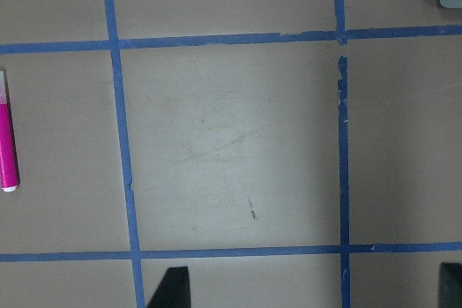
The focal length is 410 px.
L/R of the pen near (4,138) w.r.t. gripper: left
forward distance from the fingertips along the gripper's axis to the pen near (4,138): 11.2 inches
